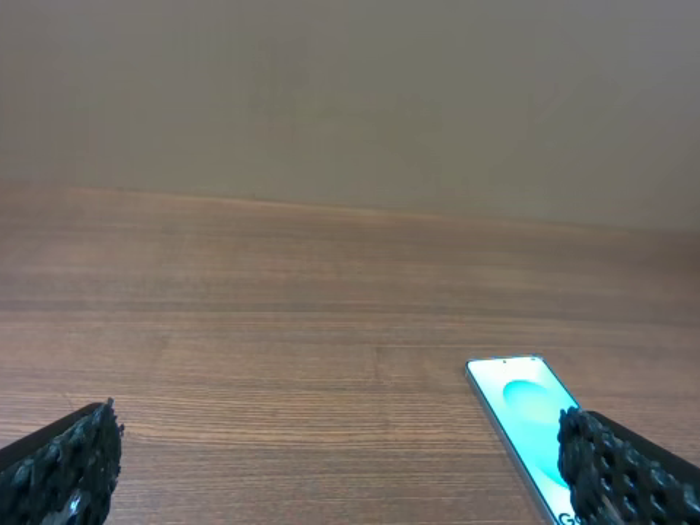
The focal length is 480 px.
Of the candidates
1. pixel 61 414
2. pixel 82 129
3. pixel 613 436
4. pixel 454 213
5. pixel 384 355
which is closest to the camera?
pixel 613 436

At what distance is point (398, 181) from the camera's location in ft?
2.029

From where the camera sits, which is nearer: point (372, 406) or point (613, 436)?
point (613, 436)

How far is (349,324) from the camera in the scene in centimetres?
40.9

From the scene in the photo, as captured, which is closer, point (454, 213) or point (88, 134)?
point (88, 134)

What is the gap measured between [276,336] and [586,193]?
49.3 cm

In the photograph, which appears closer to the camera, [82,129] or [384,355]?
[384,355]

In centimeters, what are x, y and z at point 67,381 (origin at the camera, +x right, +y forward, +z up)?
(-18.9, 31.3, -8.0)

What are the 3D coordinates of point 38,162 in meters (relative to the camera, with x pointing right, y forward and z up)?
(-0.377, 0.567, 0.121)

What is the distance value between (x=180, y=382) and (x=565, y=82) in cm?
54.1

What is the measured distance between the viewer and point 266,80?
0.542 m

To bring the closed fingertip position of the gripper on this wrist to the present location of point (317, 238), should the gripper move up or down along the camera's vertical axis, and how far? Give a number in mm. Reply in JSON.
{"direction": "up", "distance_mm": 61}

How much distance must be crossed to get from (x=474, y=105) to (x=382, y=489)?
1.513 feet

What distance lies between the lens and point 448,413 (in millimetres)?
332

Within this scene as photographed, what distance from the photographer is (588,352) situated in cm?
41.5

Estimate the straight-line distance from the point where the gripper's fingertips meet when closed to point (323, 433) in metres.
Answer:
0.222

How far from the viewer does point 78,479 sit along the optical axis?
8.2 cm

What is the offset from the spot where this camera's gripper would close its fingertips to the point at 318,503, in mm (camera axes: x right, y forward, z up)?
(-16, 166, -100)

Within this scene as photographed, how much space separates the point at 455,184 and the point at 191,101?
1.126 feet

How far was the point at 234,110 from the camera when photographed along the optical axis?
555mm

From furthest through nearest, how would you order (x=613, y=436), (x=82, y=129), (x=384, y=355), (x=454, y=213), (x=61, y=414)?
(x=454, y=213) > (x=82, y=129) > (x=384, y=355) > (x=61, y=414) > (x=613, y=436)

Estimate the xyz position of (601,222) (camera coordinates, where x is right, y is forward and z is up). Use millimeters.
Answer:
(361, 675, 58)

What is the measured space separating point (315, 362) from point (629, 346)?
29.0cm

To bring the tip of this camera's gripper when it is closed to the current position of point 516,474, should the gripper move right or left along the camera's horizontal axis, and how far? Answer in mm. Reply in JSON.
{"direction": "right", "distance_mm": 105}

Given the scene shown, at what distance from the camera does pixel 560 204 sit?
2.147 feet

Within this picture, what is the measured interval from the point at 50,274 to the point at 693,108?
0.758m

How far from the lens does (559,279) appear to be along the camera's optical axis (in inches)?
20.63
